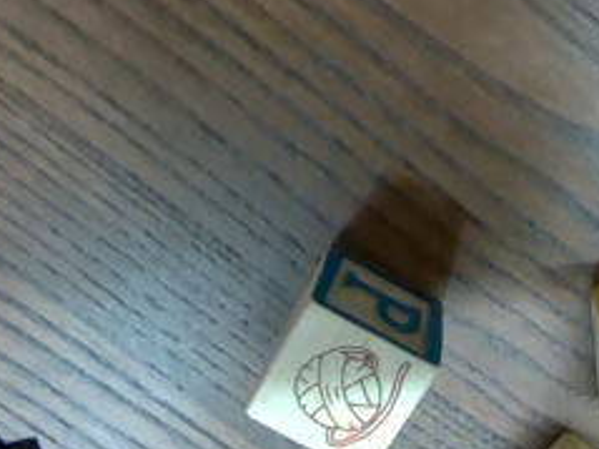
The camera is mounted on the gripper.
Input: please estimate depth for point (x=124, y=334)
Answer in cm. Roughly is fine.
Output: 21 cm
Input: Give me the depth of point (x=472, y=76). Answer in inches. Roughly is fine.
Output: 7 in
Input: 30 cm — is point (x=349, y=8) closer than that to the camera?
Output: yes
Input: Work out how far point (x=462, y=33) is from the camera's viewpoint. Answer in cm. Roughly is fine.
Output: 17 cm
